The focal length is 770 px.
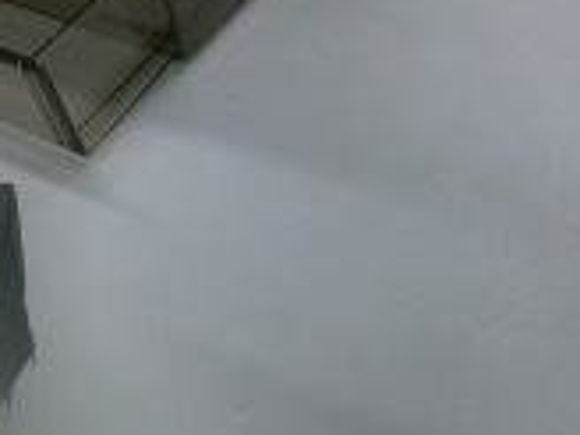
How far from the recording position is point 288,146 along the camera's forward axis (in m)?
0.184

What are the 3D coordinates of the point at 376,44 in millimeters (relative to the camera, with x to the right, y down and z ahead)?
(23, -46, 203)

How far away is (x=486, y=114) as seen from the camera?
18.4cm

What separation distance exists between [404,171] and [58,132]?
0.276 feet

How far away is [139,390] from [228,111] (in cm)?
7.6

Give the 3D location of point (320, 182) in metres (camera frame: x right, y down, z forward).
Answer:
(0.007, -0.008, 0.177)

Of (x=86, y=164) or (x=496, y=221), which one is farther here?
(x=86, y=164)

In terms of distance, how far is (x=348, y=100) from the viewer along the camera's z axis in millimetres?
192

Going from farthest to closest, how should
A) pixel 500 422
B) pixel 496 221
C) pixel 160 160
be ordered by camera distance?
pixel 160 160 > pixel 496 221 > pixel 500 422

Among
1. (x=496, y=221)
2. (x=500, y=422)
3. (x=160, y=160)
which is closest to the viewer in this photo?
(x=500, y=422)

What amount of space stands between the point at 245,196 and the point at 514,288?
0.203 ft

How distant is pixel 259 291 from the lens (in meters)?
0.161

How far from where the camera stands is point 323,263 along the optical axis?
16.4 cm

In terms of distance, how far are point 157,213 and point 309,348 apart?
4.9cm

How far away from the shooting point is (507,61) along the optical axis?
19.5 cm

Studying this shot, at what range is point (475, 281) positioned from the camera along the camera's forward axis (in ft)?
0.517

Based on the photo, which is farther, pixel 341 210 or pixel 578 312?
pixel 341 210

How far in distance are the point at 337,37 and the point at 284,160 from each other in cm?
4.5

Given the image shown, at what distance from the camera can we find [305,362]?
150mm

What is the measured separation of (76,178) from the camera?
0.606ft

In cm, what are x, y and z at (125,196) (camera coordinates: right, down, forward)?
(-3.9, -0.5, 18.0)

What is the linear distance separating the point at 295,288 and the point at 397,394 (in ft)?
0.100
